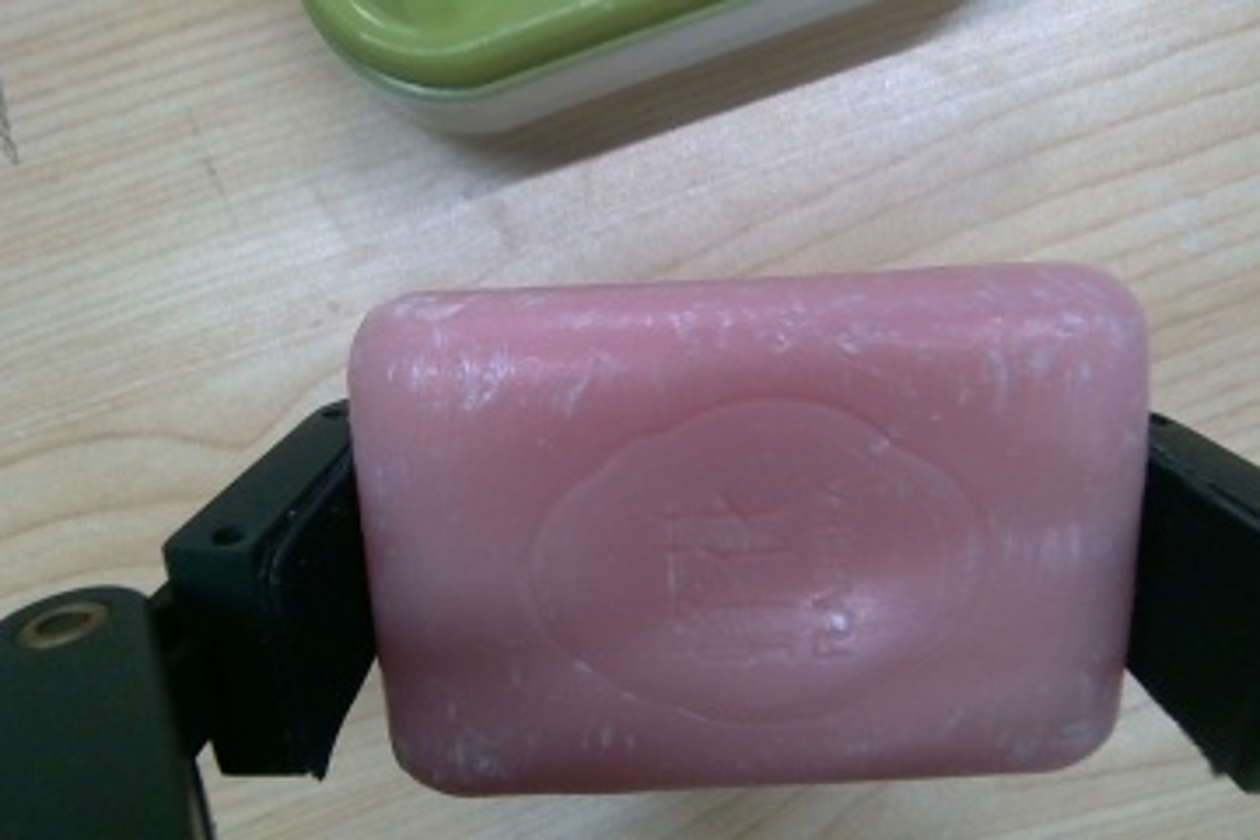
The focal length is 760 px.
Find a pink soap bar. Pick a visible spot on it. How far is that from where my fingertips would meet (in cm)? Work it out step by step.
Where the fingertips would meet: at (716, 470), depth ≈ 11.4 cm
Pink soap bar: at (750, 498), depth ≈ 7.2 cm
Ahead = object depth - fingertip depth = 7.2 - 11.4 = -4.2 cm
Right of the fingertips ≈ 0.0 cm
Down from the fingertips ≈ 0.0 cm
Distance = sqrt(ahead^2 + right^2 + down^2) = sqrt((-4.2)^2 + 0.0^2 + 0.0^2) = 4.2 cm
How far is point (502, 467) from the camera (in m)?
0.072
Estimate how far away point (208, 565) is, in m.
0.066
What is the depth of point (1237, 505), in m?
0.069
